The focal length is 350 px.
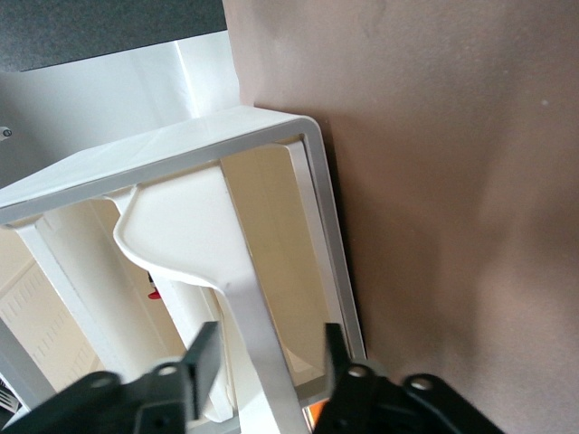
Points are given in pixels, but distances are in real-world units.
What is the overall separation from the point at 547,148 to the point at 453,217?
55 mm

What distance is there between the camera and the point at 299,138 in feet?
0.89

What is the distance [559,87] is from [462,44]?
0.04m

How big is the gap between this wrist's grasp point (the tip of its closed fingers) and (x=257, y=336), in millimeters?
10

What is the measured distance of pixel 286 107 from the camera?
1.237 ft

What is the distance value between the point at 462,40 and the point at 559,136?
0.157ft

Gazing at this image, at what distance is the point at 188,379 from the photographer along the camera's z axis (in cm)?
11.3

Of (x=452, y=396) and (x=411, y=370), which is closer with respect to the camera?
(x=452, y=396)

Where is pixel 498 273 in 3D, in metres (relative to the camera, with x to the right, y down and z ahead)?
(0.080, 0.020, 0.135)

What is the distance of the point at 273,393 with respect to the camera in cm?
18.0

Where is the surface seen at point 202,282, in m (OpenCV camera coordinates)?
(-0.040, 0.028, 0.156)

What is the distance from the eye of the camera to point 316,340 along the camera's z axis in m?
0.39

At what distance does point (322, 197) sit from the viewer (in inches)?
11.27

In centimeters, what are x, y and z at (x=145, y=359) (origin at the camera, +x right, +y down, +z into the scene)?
(-14.7, 13.8, 34.7)

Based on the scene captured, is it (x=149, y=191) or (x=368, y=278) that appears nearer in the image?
(x=149, y=191)

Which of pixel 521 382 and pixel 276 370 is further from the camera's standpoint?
pixel 276 370

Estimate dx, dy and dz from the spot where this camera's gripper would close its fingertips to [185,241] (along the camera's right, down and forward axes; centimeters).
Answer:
(-4.5, -5.1, 1.6)

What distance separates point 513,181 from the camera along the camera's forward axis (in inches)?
4.57

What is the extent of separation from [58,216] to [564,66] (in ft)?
1.03

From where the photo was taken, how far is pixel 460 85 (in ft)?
0.41

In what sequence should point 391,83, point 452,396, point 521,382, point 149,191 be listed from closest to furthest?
point 452,396 → point 521,382 → point 391,83 → point 149,191

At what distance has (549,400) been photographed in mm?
128

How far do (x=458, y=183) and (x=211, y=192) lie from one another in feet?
0.48

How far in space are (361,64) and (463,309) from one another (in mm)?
139

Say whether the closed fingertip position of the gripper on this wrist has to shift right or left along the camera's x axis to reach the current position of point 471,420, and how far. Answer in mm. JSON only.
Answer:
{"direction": "right", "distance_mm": 58}

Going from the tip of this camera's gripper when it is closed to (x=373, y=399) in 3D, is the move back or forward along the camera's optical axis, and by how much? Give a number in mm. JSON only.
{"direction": "back", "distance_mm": 62}

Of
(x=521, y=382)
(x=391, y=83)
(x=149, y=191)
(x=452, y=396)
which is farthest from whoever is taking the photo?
(x=149, y=191)
